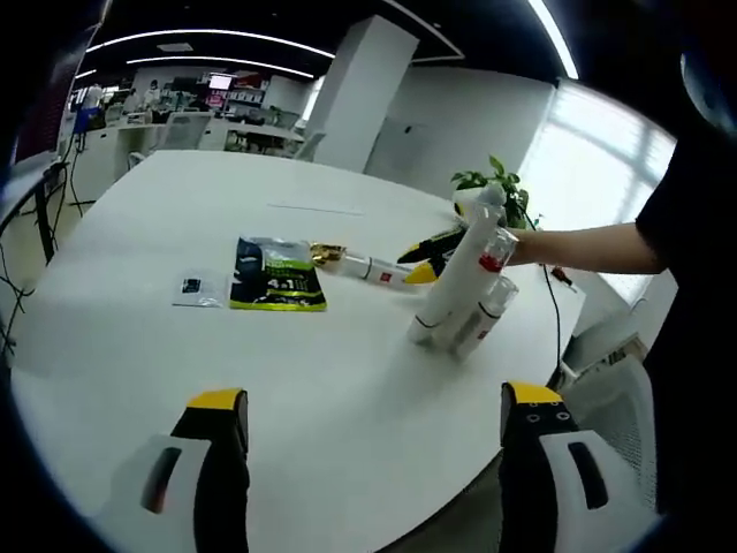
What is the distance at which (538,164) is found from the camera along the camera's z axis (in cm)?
191.8

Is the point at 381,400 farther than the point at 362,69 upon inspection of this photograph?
No

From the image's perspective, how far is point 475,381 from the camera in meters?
0.277

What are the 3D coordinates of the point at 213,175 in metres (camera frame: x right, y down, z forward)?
(-0.447, -0.281, 0.533)

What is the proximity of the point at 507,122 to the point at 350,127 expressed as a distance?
1.918 metres

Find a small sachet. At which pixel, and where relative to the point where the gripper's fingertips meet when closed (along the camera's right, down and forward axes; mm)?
(195, 288), offset (-208, -36, 107)

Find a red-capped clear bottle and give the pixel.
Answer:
(485,311)

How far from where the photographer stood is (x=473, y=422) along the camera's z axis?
222 mm

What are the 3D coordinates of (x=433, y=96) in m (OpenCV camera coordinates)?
(0.884, -2.644, 2.787)

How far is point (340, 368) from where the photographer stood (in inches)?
9.15

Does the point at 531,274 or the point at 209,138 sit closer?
the point at 531,274

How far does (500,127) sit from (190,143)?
3076 millimetres

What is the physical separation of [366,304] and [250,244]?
19.8 cm

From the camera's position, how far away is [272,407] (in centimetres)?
17.0

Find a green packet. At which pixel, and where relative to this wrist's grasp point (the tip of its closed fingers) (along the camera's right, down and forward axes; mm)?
[274, 275], offset (-128, -51, 180)

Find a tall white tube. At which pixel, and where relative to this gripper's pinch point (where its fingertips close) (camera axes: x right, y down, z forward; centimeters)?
(455,277), offset (9.1, -5.0, 12.8)

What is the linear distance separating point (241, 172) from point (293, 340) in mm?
629

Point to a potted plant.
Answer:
[493, 181]

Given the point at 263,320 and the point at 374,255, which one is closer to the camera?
the point at 263,320

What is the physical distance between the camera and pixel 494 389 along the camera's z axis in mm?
274

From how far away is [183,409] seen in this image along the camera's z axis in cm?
12.8

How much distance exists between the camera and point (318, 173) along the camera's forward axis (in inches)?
35.09
